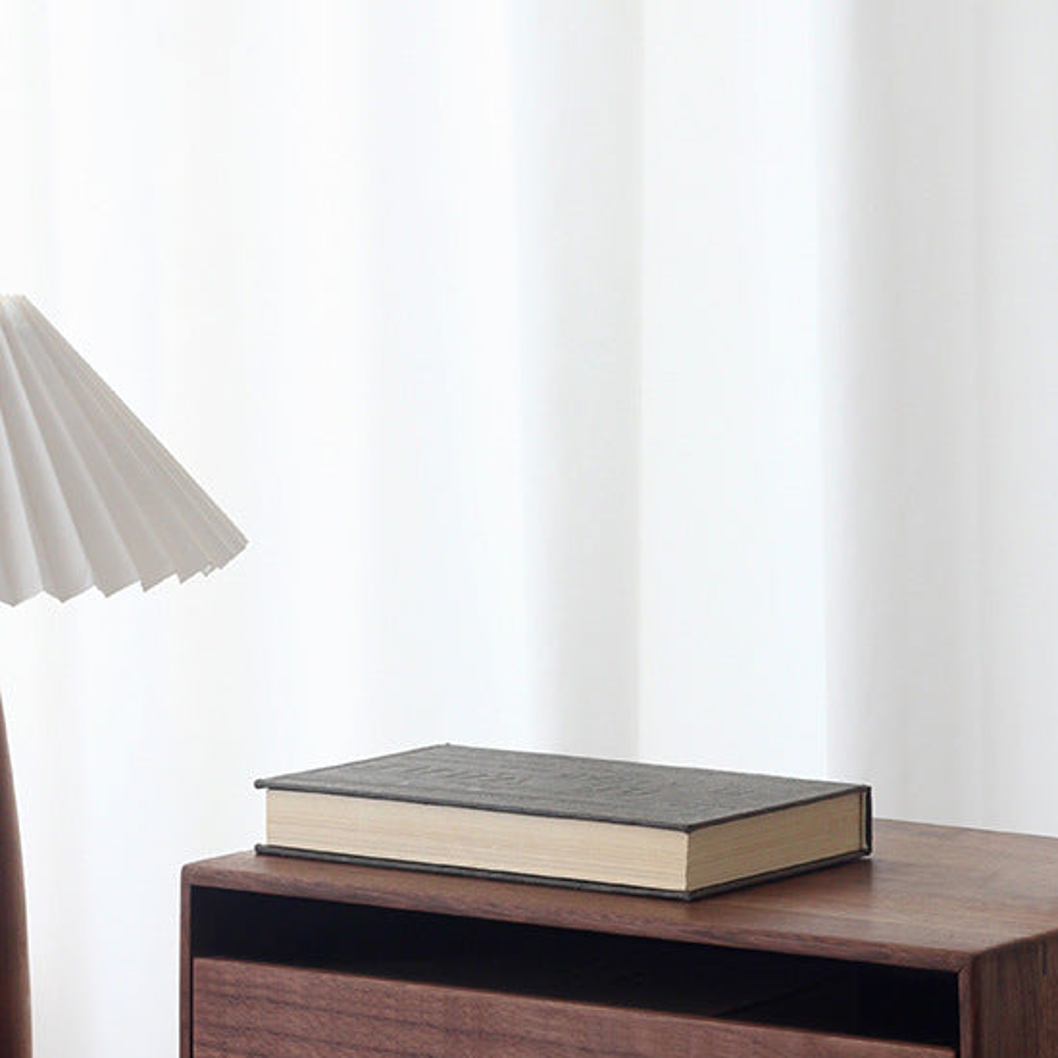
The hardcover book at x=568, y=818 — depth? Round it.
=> 5 ft
